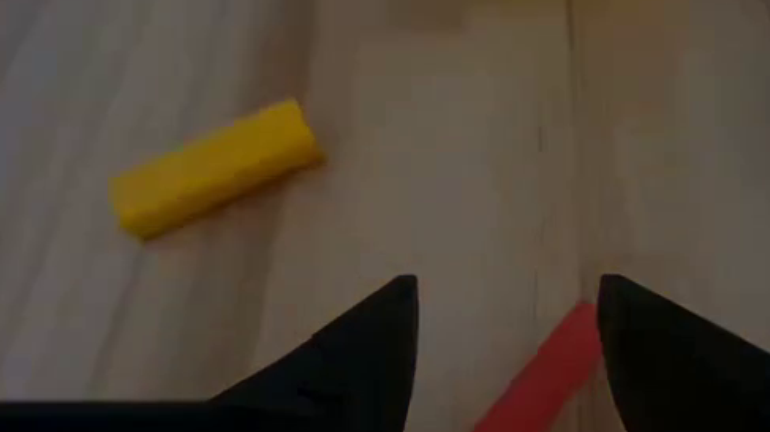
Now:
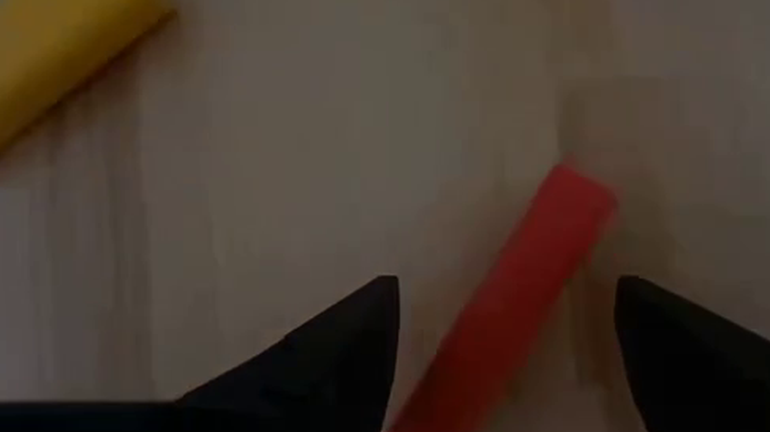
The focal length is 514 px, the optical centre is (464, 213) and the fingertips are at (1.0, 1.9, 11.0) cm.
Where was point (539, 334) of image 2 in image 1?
[548, 431]
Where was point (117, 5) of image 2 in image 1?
[293, 146]
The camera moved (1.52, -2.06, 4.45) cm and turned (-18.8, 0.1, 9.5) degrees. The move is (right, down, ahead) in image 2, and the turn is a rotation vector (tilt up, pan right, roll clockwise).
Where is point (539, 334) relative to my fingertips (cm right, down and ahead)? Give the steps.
In image 1: (548, 431)
Lens distortion: small
With the camera's turn undone = (548, 431) rotated by (18.8, -0.1, -9.5) degrees = (560, 236)
Parallax in y = 236 − 334 = -98 px
Pixels from centre = 236 − 213 = 23 px
Depth = (focal length × move down − pixels from centre × move ahead) / parallax = (514 × (-2.06) − 23 × 4.45) / (-98) = (-1058.84 − 102.35) / (-98) = -1161.19 / (-98) = 11.8 cm
Right of the camera = (x − centre x) × depth / focal length = (539 − 464) × 11.8 / 514 = 1.7 cm
Down from the camera = (y − centre y) × depth / focal length = (334 − 213) × 11.8 / 514 = 2.8 cm
From the fingertips = (right, down, depth) − fingertips = (1.7, 2.8, 11.8) − (1.0, 1.9, 11.0) = (0.7, 0.9, 0.8) cm
Between the fingers? maybe
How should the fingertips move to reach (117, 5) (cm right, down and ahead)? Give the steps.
In image 1: (293, 146)
Lens distortion: small
With the camera's turn undone = (293, 146) rotated by (18.8, -0.1, -9.5) degrees = (251, -6)
Parallax in x = 251 − 117 = 134 px
Pixels from centre = 251 − 464 = -213 px
Depth = (focal length × move right − pixels from centre × move ahead) / parallax = (514 × 1.52 − (-213) × 4.45) / 134 = (781.28 − (-947.85)) / 134 = 1729.13 / 134 = 12.9 cm
Right of the camera = (x − centre x) × depth / focal length = (117 − 464) × 12.9 / 514 = -8.7 cm
Down from the camera = (y − centre y) × depth / focal length = (5 − 213) × 12.9 / 514 = -5.2 cm
From the fingertips = (right, down, depth) − fingertips = (-8.7, -5.2, 12.9) − (1.0, 1.9, 11.0) = (-9.7, -7.1, 1.9) cm
Between the fingers? no
